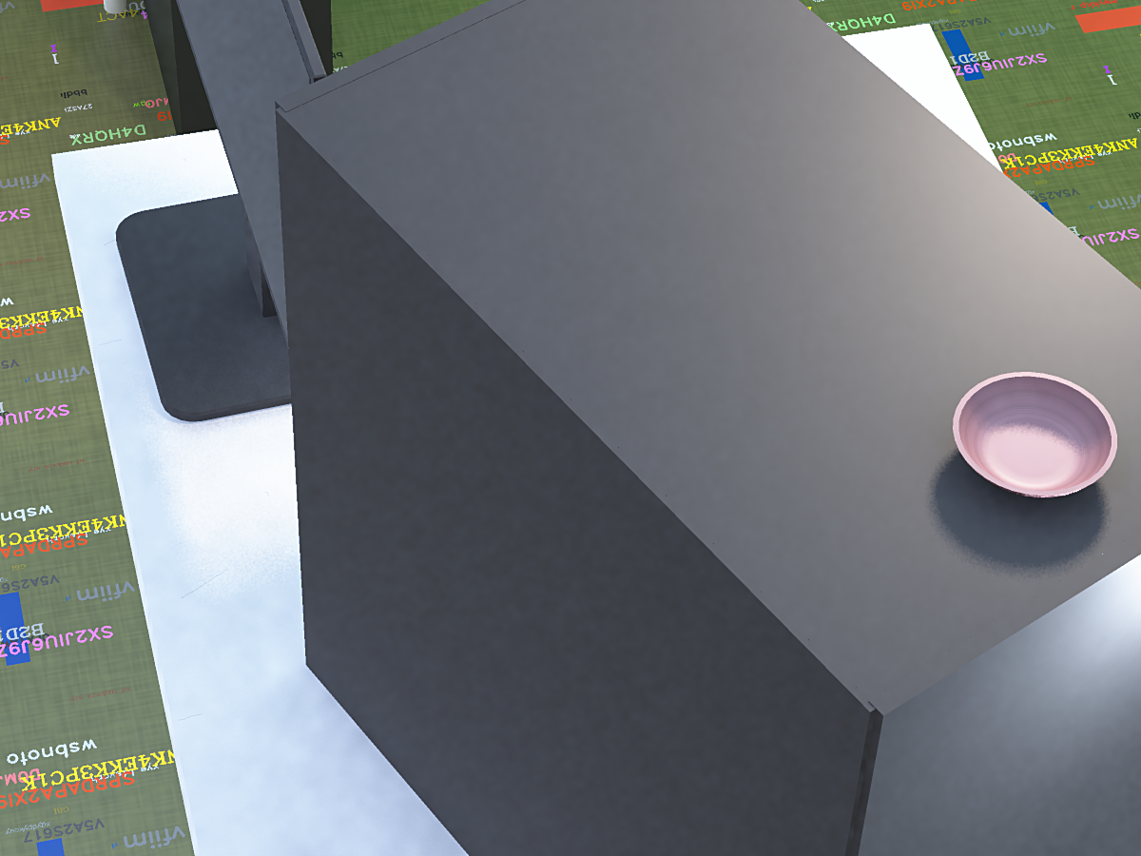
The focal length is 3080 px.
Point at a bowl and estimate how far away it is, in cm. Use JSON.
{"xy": [1034, 434], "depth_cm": 157.7}
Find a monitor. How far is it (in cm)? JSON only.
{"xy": [211, 240], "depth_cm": 236.6}
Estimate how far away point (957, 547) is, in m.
1.531
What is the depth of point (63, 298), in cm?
347.2
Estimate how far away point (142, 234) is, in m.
2.368
